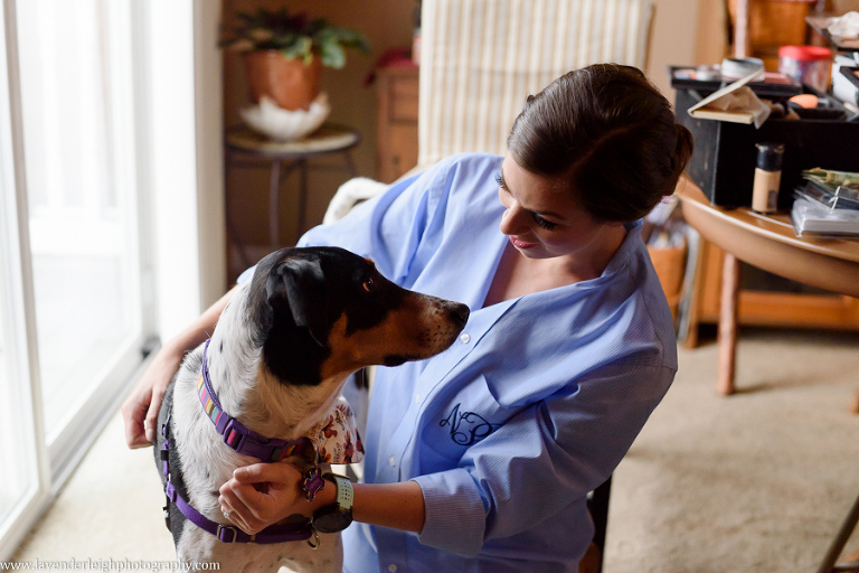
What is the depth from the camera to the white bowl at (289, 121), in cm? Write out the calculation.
Edges: (239, 115), (330, 109)
True size across the view ≈ 31.1 cm
Size in the image = √((330 − 239)² + (115 − 109)²) = 91 px
Focal length ≈ 770 px
Depth = focal length × true size / size in the image = 770 × 31.1 / 91 = 263.2 cm
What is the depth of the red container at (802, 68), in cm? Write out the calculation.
Edges: (778, 68), (831, 68)
True size across the view ≈ 11.8 cm
Size in the image = 831 − 778 = 53 px
Depth = focal length × true size / size in the image = 770 × 11.8 / 53 = 171.4 cm
